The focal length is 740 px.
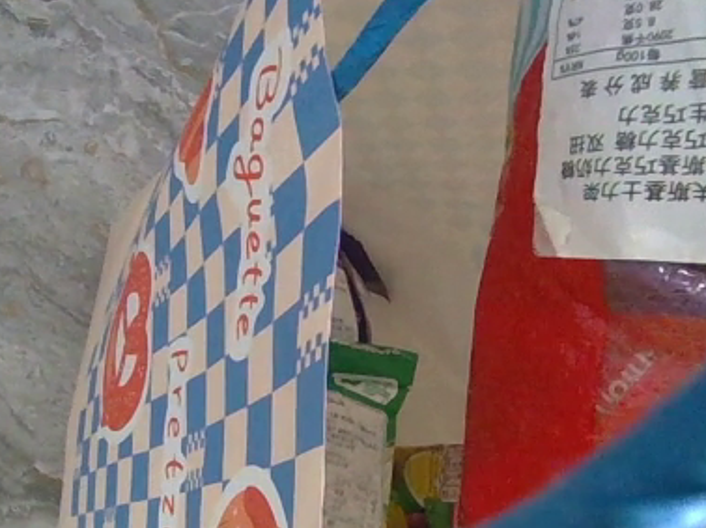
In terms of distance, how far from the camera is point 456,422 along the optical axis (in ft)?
1.235

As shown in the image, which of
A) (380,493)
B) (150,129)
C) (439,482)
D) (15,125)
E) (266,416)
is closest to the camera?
(266,416)

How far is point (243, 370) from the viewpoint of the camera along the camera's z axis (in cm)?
12.7

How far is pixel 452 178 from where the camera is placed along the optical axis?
336 mm

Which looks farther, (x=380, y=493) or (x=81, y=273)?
(x=81, y=273)

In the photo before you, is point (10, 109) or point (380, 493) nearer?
point (380, 493)

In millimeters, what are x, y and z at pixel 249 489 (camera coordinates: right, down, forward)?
(-17, 37, 116)

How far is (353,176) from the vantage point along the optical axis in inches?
13.96

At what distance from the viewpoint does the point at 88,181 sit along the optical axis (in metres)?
0.378

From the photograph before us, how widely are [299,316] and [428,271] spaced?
28.5 cm

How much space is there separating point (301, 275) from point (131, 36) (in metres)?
0.356

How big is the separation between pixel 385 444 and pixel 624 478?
0.264 meters

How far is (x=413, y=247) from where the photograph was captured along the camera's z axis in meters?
0.383

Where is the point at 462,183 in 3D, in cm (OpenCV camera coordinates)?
(4.8, -3.5, 33.6)

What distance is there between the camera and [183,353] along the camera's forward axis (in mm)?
158

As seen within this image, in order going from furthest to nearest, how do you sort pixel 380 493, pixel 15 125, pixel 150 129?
pixel 150 129 → pixel 15 125 → pixel 380 493

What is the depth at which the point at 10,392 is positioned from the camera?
32.2 centimetres

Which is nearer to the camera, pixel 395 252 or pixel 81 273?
pixel 81 273

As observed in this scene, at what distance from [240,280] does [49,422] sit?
23.7cm

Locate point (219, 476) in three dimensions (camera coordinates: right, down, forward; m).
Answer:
(-0.024, 0.039, 0.130)

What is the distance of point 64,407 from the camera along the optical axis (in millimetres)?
334

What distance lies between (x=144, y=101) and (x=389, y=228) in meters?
0.158
